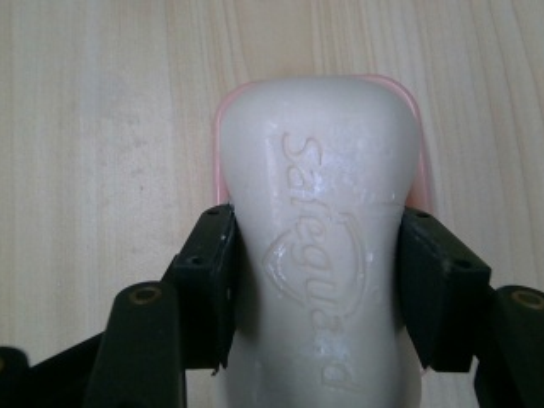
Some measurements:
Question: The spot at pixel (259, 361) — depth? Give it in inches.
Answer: 2.9 in.

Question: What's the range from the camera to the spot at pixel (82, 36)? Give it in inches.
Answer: About 7.7 in from the camera.

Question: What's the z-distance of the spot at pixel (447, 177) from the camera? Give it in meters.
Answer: 0.177 m or so.

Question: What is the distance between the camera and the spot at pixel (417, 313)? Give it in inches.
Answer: Maybe 2.9 in.

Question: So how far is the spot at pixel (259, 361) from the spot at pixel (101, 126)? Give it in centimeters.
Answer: Best guess: 15.9 cm.

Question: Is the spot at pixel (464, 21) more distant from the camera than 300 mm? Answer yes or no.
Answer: No

